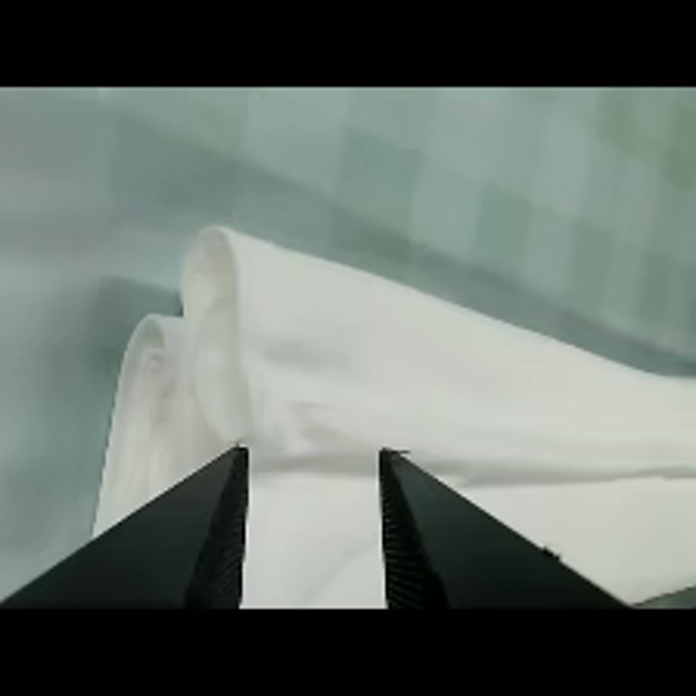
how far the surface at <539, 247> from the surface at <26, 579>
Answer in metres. Estimated: 0.248 metres.
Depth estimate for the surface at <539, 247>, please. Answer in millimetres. Maybe 335 millimetres.
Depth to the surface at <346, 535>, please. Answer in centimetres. Somewhere near 27.8 centimetres.
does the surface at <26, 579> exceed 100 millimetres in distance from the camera Yes.
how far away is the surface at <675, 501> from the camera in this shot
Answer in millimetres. It's roughly 466 millimetres from the lens.
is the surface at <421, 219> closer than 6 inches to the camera No.
